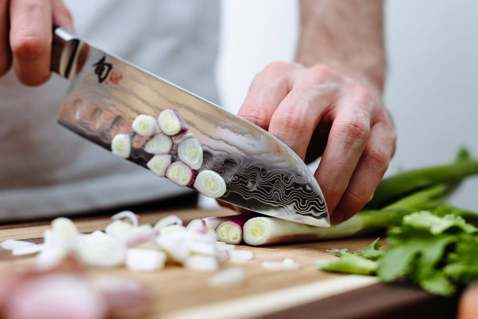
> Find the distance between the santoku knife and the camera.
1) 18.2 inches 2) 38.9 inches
1
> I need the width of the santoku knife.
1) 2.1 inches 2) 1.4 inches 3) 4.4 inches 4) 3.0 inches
1
